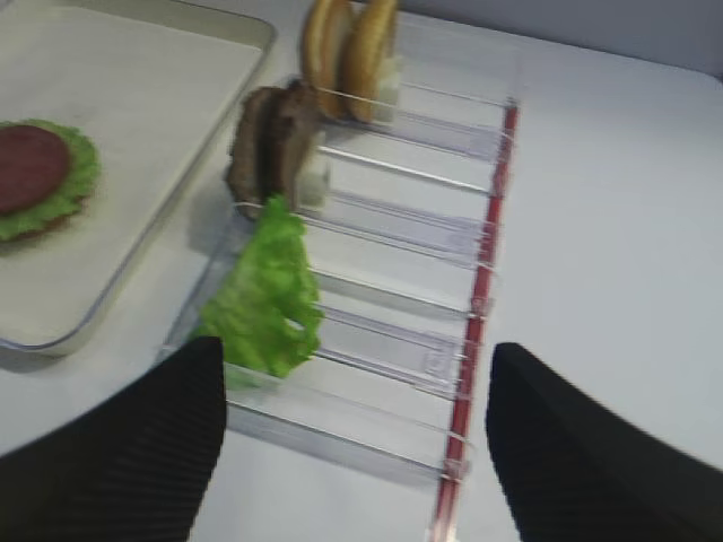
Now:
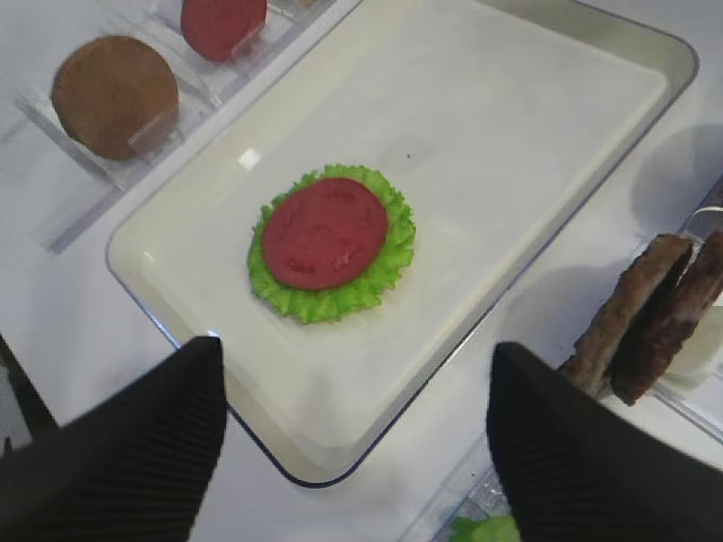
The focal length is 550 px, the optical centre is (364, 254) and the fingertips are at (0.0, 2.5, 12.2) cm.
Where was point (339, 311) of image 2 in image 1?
[41, 222]
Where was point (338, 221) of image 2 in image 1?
[18, 157]
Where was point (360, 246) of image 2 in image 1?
[46, 171]
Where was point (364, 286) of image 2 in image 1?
[60, 200]
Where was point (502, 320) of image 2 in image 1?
[191, 209]
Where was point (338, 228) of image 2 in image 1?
[19, 162]
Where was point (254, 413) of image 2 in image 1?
out of view
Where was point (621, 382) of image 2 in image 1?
[269, 181]
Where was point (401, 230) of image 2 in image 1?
[83, 152]
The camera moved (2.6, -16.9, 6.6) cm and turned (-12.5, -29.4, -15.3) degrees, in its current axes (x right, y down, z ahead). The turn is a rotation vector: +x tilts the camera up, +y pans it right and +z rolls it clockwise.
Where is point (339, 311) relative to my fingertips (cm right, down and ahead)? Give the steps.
Same point in image 1: (41, 222)
Lens distortion: small
Without the rotation = (41, 222) rotated by (12.5, 29.4, 15.3) degrees = (378, 68)
Disparity in y = 68 - 311 = -243 px
Pixels from centre = 68 - 254 = -186 px
Depth = (focal length · move down - pixels from centre · move ahead) / disparity = (550 · (-16.9) - (-186) · 6.6) / (-243) = (-9295 - (-1227.6)) / (-243) = -8067.4 / (-243) = 33.2 cm
Right of the camera = (x - centre x) · depth / focal length = (339 - 364) · 33.2 / 550 = -1.5 cm
Down from the camera = (y - centre y) · depth / focal length = (311 - 254) · 33.2 / 550 = 3.4 cm
Offset = (right, down, depth) - fingertips = (-1.5, 3.4, 33.2) - (0.0, 2.5, 12.2) = (-1.5, 0.9, 21.0) cm
Is that point where the fingertips would close? no
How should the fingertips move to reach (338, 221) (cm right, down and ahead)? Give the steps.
Same point in image 1: (18, 157)
Lens distortion: small
Without the rotation = (18, 157) rotated by (12.5, 29.4, 15.3) degrees = (372, 3)
Disparity in y = 3 - 221 = -218 px
Pixels from centre = 3 - 254 = -251 px
Depth = (focal length · move down - pixels from centre · move ahead) / disparity = (550 · (-16.9) - (-251) · 6.6) / (-218) = (-9295 - (-1656.6)) / (-218) = -7638.4 / (-218) = 35.0 cm
Right of the camera = (x - centre x) · depth / focal length = (338 - 364) · 35.0 / 550 = -1.7 cm
Down from the camera = (y - centre y) · depth / focal length = (221 - 254) · 35.0 / 550 = -2.1 cm
Offset = (right, down, depth) - fingertips = (-1.7, -2.1, 35.0) - (0.0, 2.5, 12.2) = (-1.7, -4.6, 22.8) cm
Is that point where the fingertips would close? no
